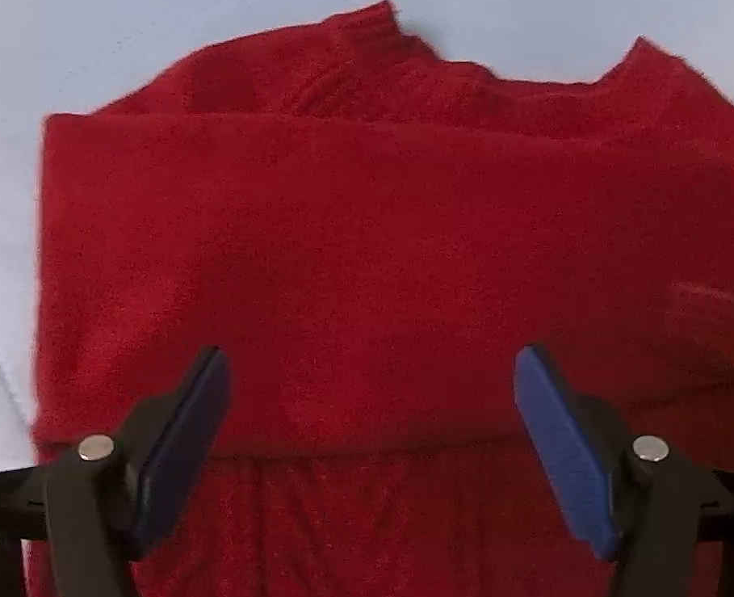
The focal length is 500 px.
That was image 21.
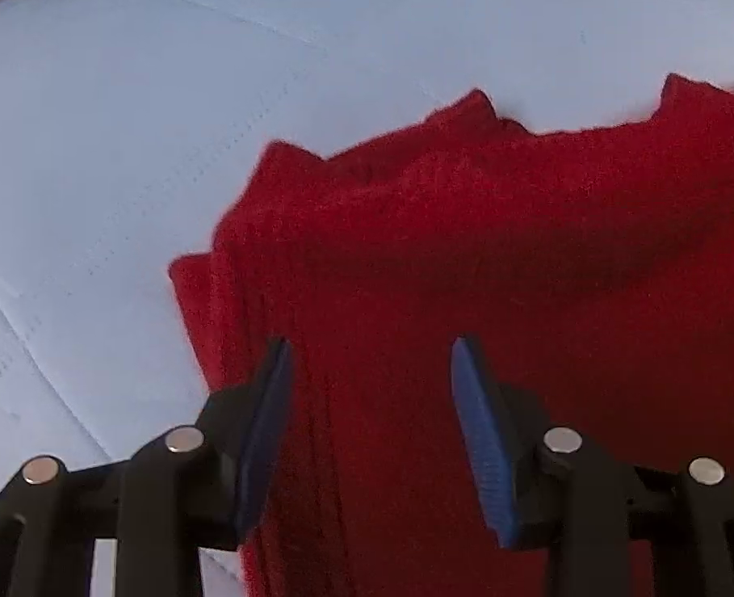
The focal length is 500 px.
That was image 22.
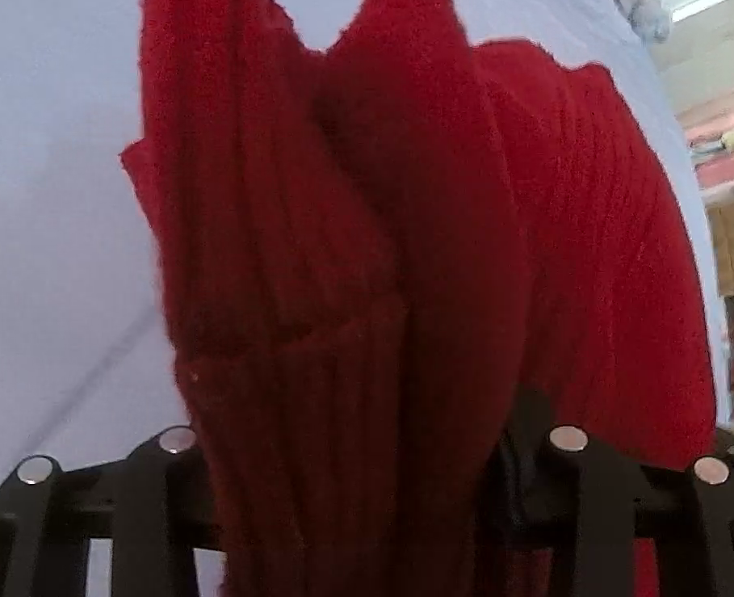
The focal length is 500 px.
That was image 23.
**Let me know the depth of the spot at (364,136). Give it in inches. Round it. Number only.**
3

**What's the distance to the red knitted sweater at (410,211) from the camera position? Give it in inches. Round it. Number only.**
3

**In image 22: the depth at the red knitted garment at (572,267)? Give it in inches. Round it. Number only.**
7

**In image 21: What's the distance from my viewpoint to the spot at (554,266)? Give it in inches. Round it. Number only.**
7

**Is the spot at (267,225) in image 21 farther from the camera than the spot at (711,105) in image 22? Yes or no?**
No

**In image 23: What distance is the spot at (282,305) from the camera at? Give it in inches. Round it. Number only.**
3

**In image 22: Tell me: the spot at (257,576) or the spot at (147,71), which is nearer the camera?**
spot at (257,576)

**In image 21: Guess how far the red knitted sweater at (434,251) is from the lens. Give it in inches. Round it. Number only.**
7

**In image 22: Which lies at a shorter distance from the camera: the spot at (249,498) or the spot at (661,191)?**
spot at (249,498)

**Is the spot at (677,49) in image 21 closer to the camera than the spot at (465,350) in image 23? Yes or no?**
No

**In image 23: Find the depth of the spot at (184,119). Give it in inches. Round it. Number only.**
3

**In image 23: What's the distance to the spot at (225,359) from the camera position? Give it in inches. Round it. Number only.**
3

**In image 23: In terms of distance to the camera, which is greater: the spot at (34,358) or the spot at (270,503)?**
spot at (34,358)

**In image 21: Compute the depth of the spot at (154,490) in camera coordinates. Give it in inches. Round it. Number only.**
3

